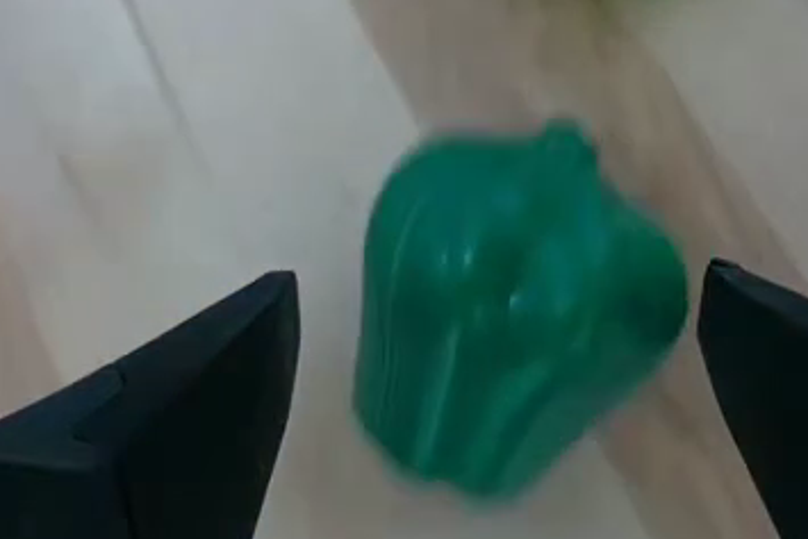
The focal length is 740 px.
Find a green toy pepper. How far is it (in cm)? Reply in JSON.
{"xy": [522, 269], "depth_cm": 10.0}
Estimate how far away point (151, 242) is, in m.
0.151
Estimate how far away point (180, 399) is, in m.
0.069
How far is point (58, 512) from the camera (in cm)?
5.1
